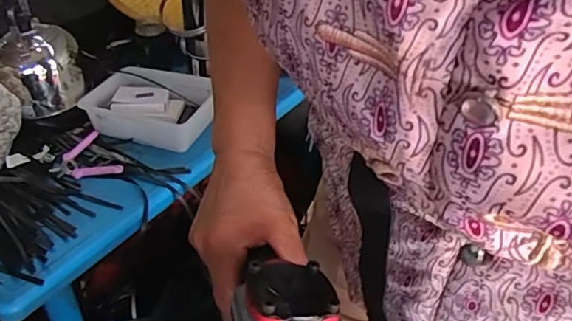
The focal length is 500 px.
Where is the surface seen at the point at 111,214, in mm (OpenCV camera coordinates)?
(-315, 97, 852)

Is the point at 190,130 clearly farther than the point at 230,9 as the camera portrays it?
Yes

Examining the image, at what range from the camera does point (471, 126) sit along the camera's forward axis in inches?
6.29

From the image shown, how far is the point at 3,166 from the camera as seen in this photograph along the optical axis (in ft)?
3.00

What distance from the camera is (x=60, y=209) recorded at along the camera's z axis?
0.86 meters

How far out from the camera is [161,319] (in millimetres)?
1153

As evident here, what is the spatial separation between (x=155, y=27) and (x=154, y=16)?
0.137 feet

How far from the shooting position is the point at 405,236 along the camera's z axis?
0.30 metres

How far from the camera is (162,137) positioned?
1.02 metres

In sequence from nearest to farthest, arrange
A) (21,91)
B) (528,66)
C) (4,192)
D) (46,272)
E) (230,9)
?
(528,66) < (230,9) < (46,272) < (4,192) < (21,91)

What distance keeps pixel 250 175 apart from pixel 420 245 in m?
0.14

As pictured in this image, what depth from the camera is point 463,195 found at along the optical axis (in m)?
0.17

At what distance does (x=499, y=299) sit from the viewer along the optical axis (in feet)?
0.92

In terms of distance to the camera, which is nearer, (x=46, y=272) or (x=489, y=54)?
(x=489, y=54)

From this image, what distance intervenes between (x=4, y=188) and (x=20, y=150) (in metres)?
0.12

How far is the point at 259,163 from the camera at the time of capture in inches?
15.23

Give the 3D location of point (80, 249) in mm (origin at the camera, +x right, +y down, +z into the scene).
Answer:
(-345, 151, 789)

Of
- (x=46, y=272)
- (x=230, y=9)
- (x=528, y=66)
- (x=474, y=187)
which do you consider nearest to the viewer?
(x=528, y=66)

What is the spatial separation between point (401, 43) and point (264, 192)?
23.1 cm

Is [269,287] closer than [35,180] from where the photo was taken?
Yes

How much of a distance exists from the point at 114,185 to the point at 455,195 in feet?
2.69

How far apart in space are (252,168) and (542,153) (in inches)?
9.78

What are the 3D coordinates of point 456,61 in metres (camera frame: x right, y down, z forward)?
(0.049, -0.030, 0.161)
